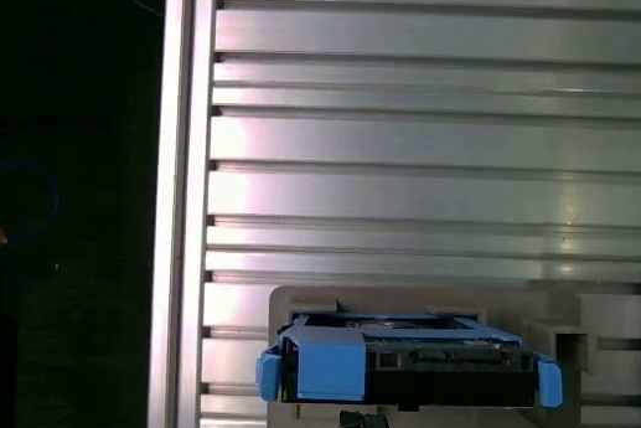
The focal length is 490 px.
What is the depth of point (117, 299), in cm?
116.8
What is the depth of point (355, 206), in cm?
35.2
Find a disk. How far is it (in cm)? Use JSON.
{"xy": [411, 357], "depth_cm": 19.4}
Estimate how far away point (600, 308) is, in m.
0.35
